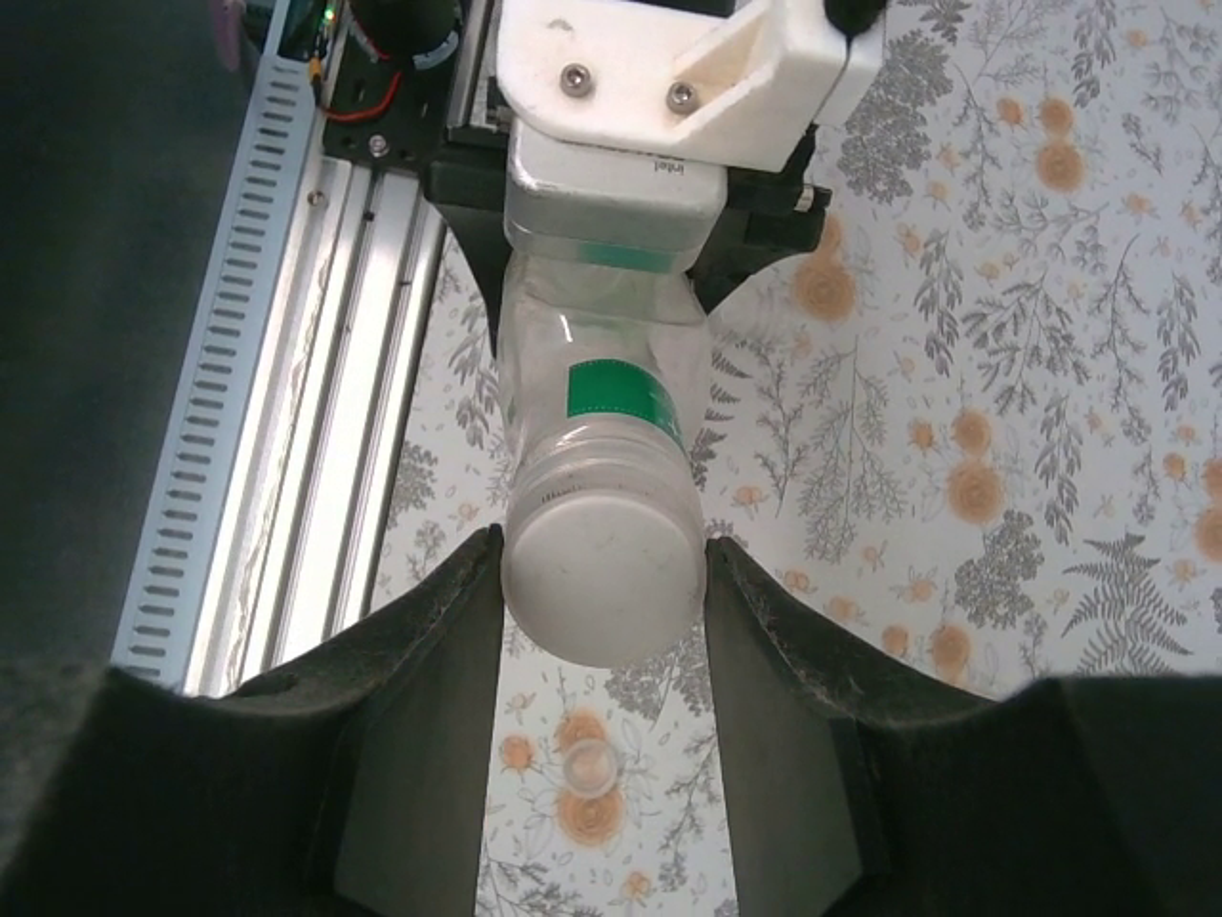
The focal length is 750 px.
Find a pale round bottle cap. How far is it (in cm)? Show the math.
Position in the image: (592, 763)
Endpoints: (590, 738), (590, 797)
Span in pixels = 797 - 738 = 59 px
Physical span ≈ 3.5 cm
Depth = focal length × physical span / span in pixels = 750 × 3.5 / 59 = 44.5 cm
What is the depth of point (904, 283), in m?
0.526
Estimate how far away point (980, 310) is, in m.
0.532
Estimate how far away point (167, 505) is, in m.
0.432
